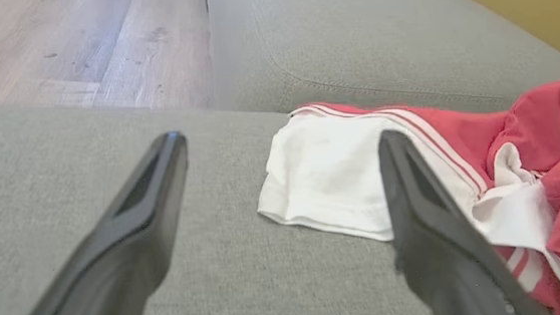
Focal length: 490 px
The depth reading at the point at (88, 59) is 129 cm.
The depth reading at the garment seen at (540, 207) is 26 cm.
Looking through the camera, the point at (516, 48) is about 77 cm away.
